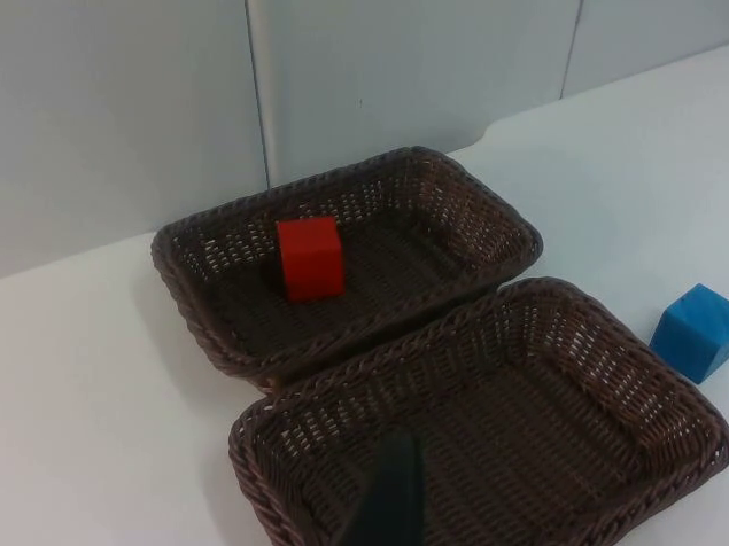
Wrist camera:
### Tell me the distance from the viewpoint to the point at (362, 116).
Maybe 29.3 inches.

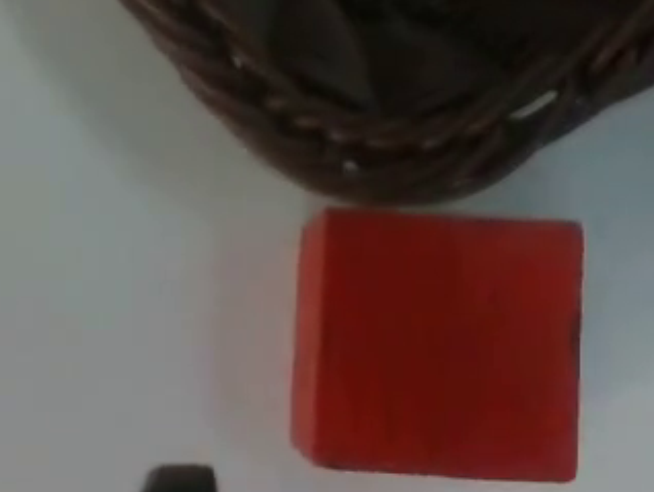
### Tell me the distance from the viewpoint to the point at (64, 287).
Maybe 10.7 inches.

